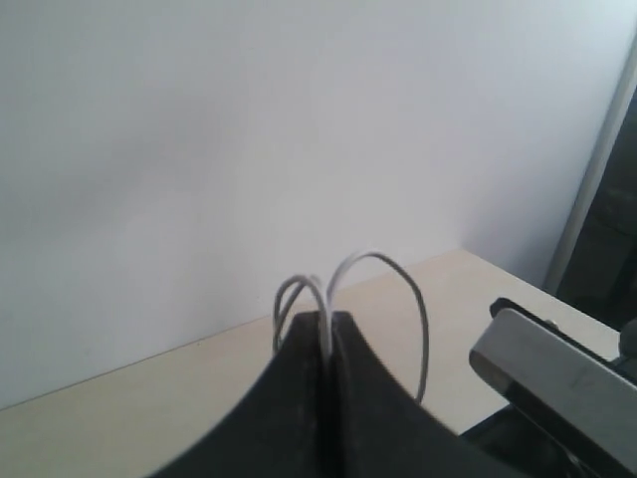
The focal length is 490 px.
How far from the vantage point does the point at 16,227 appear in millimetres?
516

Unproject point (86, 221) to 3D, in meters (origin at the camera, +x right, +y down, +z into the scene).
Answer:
(-0.261, 0.005, 0.558)

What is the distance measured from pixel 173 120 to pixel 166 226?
0.136 m

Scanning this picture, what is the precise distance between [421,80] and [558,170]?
60.2 cm

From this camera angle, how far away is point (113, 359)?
2.163 ft

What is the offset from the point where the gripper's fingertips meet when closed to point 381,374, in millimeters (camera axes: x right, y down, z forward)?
(10, -4, -33)

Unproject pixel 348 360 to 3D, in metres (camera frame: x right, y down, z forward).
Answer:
(0.006, 0.026, 0.090)

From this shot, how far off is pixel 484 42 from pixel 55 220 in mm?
705

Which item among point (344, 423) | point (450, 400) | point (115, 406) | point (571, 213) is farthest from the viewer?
point (571, 213)

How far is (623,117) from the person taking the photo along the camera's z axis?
1188mm

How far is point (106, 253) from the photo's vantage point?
0.589 m

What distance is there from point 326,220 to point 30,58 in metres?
0.461

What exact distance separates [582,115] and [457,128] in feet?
1.477

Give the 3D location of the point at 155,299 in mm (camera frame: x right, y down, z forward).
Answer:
(-216, 110, 658)

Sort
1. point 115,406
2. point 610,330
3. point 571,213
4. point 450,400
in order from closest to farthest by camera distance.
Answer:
point 115,406 → point 450,400 → point 610,330 → point 571,213

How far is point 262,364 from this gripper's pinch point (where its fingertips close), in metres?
0.623

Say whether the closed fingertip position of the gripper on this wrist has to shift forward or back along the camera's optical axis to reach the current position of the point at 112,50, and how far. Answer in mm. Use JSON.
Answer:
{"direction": "forward", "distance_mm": 379}

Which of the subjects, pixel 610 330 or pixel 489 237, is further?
pixel 489 237

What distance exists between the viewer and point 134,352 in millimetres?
675

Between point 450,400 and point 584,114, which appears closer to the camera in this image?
point 450,400

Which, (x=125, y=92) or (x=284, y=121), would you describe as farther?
(x=284, y=121)

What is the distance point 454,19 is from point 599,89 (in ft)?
1.901

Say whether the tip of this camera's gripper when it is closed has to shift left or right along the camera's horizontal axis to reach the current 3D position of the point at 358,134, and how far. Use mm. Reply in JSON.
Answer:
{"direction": "right", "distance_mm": 63}

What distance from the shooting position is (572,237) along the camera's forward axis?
135.3 cm

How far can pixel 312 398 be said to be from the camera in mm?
80

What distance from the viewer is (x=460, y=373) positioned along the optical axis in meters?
0.731

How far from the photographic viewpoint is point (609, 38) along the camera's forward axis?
1074 millimetres
